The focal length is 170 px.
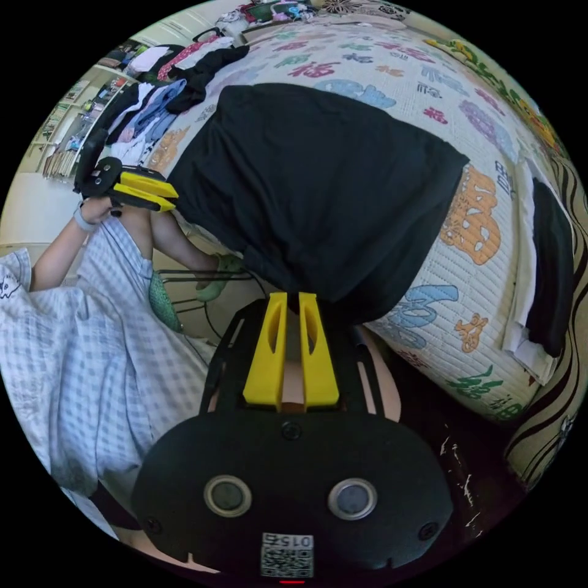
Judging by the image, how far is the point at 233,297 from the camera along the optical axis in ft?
2.719

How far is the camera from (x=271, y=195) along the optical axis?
189mm

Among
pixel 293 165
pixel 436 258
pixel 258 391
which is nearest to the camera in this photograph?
pixel 258 391

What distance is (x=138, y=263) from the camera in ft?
0.870

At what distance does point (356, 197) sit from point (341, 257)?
0.221ft

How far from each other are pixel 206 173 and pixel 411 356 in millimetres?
430

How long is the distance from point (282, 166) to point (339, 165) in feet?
0.232

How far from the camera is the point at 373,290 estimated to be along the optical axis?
0.172m

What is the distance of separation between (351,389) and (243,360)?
0.048 meters

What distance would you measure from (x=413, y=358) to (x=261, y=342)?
0.801ft

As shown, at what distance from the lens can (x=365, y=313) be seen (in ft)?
0.624

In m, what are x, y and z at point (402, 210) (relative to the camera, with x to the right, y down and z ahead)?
(0.113, -0.089, 0.142)

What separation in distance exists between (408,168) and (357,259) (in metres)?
0.124

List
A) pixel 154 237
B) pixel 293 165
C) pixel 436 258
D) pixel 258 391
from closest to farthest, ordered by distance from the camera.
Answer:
pixel 258 391 < pixel 436 258 < pixel 293 165 < pixel 154 237

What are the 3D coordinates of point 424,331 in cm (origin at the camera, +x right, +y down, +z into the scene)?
(15.2, 3.8, 16.1)

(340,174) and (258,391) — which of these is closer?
(258,391)

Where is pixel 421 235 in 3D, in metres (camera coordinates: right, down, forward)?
(0.134, -0.065, 0.142)

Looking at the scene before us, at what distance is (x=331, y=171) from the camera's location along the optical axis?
16.3 centimetres

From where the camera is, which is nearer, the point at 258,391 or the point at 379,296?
the point at 258,391

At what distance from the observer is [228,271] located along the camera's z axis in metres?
0.494

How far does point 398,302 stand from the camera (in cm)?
16.5

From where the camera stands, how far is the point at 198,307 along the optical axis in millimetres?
826

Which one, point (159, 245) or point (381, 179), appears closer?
point (381, 179)
